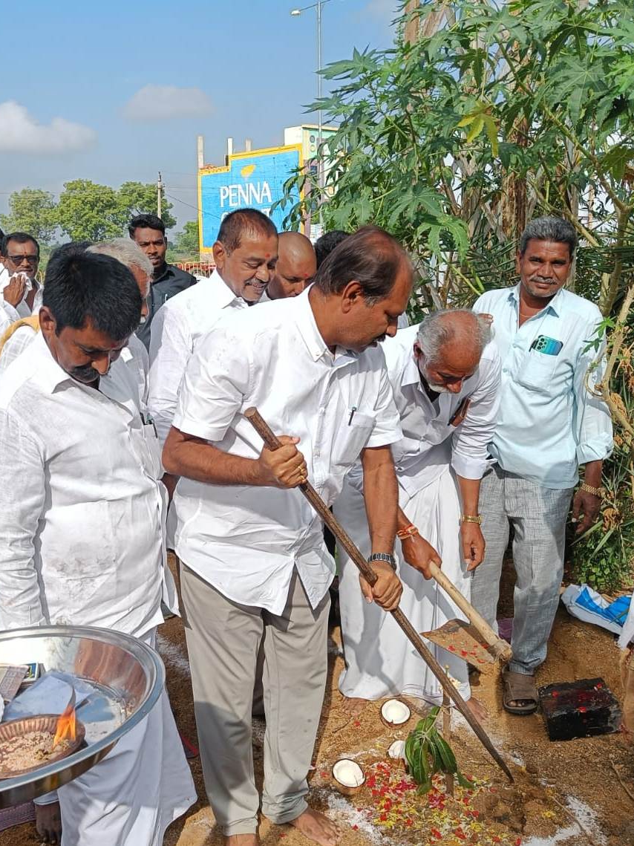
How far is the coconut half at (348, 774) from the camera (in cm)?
319.3
